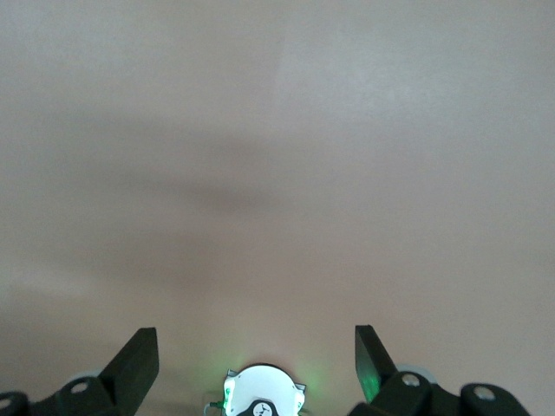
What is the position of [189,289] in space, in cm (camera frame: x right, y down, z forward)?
(-19.4, 17.3, 72.1)

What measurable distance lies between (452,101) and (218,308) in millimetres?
606

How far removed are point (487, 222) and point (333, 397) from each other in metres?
0.52

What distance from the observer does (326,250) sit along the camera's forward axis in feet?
2.19

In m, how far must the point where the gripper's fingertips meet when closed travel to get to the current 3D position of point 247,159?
0.49

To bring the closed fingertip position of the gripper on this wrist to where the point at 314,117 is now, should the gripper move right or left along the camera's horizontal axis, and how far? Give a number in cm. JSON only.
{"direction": "right", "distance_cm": 7.2}

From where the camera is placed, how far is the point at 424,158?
1.954 feet

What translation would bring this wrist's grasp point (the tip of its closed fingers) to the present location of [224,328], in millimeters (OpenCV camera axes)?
(-112, 205, 581)

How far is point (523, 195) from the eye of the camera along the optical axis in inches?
23.66

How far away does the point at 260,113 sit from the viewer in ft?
1.95

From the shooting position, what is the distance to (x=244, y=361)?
0.77 meters

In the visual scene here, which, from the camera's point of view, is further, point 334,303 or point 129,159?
point 334,303

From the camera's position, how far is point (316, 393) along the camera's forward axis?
0.78 meters

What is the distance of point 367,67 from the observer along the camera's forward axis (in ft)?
1.83

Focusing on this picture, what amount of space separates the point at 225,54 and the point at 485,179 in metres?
0.51

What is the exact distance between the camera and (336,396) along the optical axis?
78.0 cm

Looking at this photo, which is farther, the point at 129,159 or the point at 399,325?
the point at 399,325

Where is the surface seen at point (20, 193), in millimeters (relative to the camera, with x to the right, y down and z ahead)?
(-533, -32, 684)

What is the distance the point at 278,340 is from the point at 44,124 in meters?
0.65

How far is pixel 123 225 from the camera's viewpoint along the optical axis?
686mm

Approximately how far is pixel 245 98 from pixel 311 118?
0.397ft

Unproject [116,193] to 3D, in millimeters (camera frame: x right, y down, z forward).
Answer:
(-325, -31, 665)

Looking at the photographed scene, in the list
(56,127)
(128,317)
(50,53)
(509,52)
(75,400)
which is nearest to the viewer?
(75,400)

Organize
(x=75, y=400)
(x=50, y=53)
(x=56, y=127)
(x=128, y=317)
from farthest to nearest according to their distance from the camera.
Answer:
(x=128, y=317)
(x=56, y=127)
(x=50, y=53)
(x=75, y=400)

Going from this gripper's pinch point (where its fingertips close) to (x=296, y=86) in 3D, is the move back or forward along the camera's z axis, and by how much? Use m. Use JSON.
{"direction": "forward", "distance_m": 0.412}

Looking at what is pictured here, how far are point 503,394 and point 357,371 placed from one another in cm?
6.0

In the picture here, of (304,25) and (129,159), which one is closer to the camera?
(304,25)
